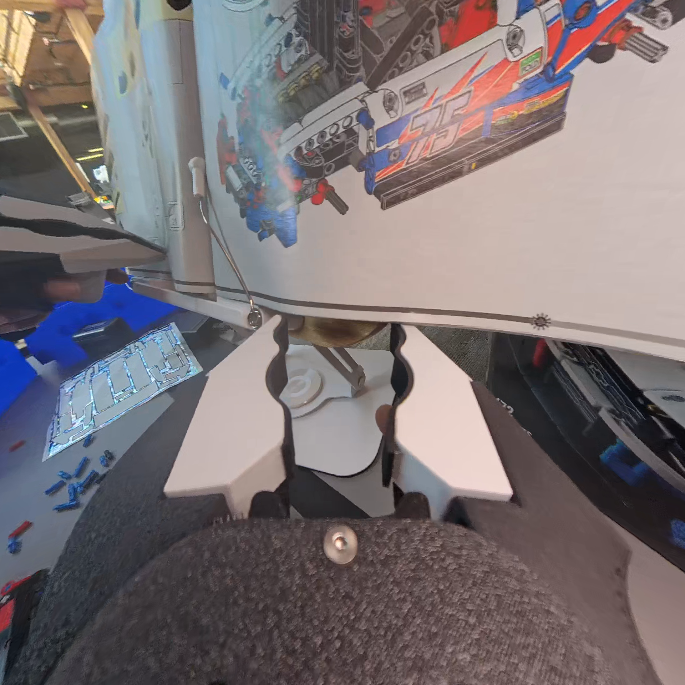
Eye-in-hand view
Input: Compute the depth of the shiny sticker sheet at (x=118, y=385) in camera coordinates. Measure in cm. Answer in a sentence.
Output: From the lens, the shiny sticker sheet at (x=118, y=385) is about 42.1 cm away.
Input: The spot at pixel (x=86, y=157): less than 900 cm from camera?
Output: yes
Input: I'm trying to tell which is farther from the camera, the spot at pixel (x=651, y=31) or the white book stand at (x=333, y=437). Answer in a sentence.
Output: In terms of distance to the camera, between the spot at pixel (x=651, y=31) and the white book stand at (x=333, y=437) the larger belongs to the white book stand at (x=333, y=437).
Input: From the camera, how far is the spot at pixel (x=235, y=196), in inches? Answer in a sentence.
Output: The spot at pixel (x=235, y=196) is at a depth of 5.7 in.
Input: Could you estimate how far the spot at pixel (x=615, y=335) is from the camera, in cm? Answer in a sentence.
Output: Measured from the camera, the spot at pixel (x=615, y=335) is 8.6 cm away.
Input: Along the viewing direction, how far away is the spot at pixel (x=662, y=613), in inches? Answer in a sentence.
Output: The spot at pixel (x=662, y=613) appears at a camera distance of 5.9 in.
